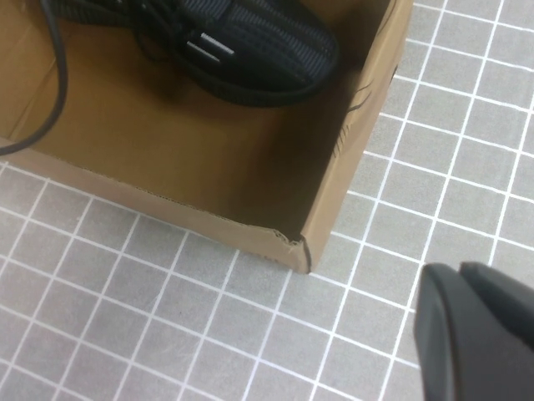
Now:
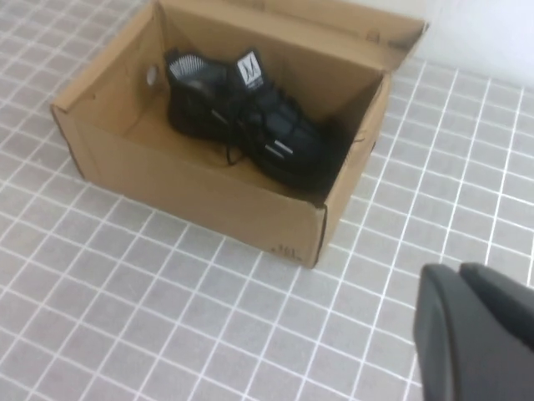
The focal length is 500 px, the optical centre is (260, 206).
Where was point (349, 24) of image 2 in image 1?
out of view
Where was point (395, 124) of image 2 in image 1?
[432, 19]
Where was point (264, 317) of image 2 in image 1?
[243, 349]
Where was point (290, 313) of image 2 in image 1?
[279, 341]
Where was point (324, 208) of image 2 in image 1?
[301, 240]
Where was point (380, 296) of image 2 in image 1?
[404, 308]
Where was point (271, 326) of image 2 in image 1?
[253, 361]
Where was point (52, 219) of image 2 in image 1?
out of view
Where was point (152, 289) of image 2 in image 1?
[96, 316]
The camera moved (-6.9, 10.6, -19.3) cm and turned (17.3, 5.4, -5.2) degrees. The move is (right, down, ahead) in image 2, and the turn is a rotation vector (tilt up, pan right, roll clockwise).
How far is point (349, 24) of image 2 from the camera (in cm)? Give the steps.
Same point in image 1: out of view, so can't triangulate
Depth ≈ 75.9 cm
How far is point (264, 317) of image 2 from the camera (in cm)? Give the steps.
Same point in image 1: (243, 349)
Lens distortion: small
Without the rotation = (243, 349) rotated by (-17.3, -5.4, 5.2) degrees = (166, 531)
Parallax in y = 531 - 317 = 214 px
Pixels from centre = 531 - 206 = 325 px
Depth = (focal length * move down - pixels from centre * move ahead) / parallax = (500 * 10.6 - 325 * (-19.3)) / 214 = (5300 - (-6272.5)) / 214 = 11572.5 / 214 = 54.1 cm
